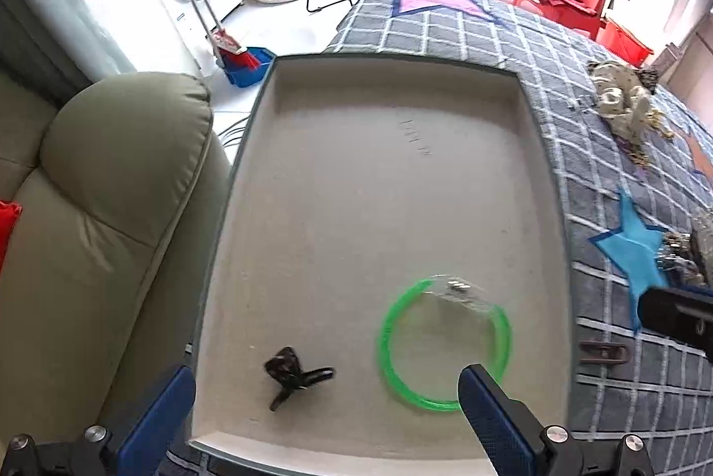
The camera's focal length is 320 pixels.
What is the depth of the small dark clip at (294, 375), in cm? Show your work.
Physical size ≈ 2.5 cm
Endpoints: (280, 350), (302, 389)
Size in pixels = √((302 - 280)² + (389 - 350)²) = 45 px
Depth = focal length × physical size / size in pixels = 320 × 2.5 / 45 = 17.8 cm
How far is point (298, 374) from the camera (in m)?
0.169
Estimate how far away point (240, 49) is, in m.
0.876
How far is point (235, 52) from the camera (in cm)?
88.7
